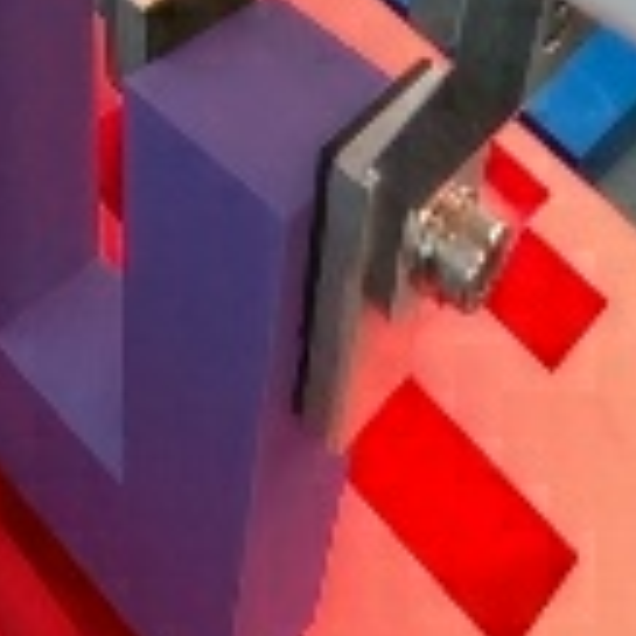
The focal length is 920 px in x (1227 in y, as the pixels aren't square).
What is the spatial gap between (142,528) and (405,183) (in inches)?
3.20

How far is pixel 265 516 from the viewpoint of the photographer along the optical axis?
5.88 inches

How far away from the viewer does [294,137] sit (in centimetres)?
12.5

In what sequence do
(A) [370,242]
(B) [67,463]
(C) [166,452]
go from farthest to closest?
(B) [67,463] → (C) [166,452] → (A) [370,242]

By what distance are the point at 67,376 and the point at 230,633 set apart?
5.5 centimetres

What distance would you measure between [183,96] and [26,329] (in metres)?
0.080

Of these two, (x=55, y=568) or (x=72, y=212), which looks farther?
(x=55, y=568)

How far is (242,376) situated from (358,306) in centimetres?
2.0

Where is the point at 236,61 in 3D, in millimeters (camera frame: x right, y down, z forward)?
(-12, -27, 134)

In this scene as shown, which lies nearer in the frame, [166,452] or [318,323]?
[318,323]

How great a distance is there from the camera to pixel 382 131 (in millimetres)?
120

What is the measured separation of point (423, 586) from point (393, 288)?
0.110 metres

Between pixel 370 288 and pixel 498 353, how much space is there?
149mm

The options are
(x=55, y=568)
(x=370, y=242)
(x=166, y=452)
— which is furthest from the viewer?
(x=55, y=568)

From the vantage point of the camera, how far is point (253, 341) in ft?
0.419

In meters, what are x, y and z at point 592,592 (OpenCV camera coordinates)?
(0.067, 0.051, 0.228)

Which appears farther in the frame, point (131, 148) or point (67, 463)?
point (67, 463)

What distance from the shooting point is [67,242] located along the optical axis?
19.5 centimetres

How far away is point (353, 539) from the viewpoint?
0.219m

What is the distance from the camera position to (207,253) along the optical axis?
12.8 cm

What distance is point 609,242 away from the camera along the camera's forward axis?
0.301 metres

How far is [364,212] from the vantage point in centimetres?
11.4

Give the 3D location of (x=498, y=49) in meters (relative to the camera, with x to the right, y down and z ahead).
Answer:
(0.020, -0.022, 0.109)
